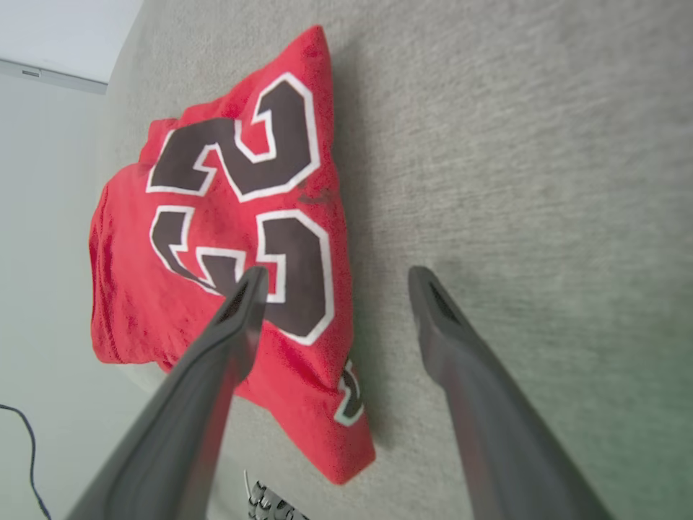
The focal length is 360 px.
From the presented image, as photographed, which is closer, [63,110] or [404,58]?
[404,58]

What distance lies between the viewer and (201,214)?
0.128 m

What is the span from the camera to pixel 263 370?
0.426ft

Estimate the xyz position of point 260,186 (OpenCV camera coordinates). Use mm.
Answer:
(-29, -25, 118)

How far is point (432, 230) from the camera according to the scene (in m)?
0.107

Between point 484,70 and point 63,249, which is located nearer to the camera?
point 484,70

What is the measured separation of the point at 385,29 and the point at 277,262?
0.085m

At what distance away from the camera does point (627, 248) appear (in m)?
0.076

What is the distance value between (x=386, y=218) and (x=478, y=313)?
42 mm

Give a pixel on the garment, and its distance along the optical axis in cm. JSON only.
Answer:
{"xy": [219, 217], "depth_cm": 12.8}

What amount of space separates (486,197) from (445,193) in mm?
12

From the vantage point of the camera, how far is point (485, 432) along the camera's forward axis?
0.210ft

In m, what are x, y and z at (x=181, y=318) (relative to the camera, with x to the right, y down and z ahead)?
(-0.088, 0.031, 0.183)

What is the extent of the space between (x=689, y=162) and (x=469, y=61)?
5.6 centimetres

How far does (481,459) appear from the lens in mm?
63

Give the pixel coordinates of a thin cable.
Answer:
[33,453]

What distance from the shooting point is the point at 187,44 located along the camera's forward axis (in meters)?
0.241

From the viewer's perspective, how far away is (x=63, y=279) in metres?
0.821

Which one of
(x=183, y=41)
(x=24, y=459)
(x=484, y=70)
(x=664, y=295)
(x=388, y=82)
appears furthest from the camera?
(x=24, y=459)
